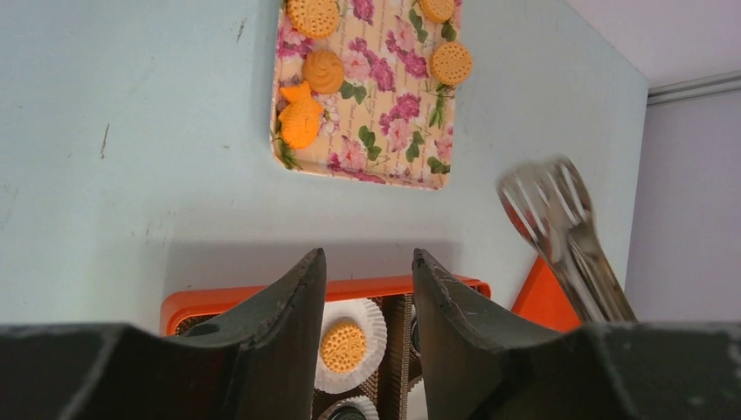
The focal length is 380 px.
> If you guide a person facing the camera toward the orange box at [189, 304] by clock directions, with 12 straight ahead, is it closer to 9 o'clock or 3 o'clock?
3 o'clock.
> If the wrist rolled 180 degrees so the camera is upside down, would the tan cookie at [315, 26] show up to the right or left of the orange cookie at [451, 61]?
Right.
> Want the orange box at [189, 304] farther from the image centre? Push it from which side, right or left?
Right.
